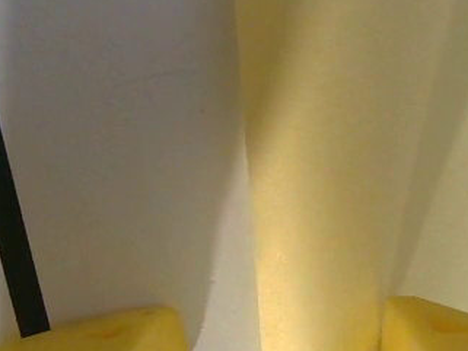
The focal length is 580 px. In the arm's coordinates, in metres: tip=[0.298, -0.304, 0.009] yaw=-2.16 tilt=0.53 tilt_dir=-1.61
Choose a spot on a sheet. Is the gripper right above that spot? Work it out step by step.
Sheet: at (441, 22)
Going straight down, the gripper lands at: (268, 319)
Offset right in the image ≈ 0.032 m
Offset up in the image ≈ 0.048 m
Image right, in the arm's axes = (cos(yaw), sin(yaw)) = (cos(-2.16), sin(-2.16)) = (-0.556, -0.831)
Image up, in the arm's axes = (-sin(yaw), cos(yaw)) = (0.831, -0.556)
Move = offset right × image right + offset up × image up = 0.032 × (-0.556, -0.831) + 0.048 × (0.831, -0.556) = (0.022, -0.053) m
Goal = tip + move = (0.298, -0.304) + (0.022, -0.053) = (0.320, -0.357) m
Distance to move = √(0.022² + (-0.053)²) = 0.057 m
Lined up (within 0.02 m)? 0.057 ≥ 0.02, so no
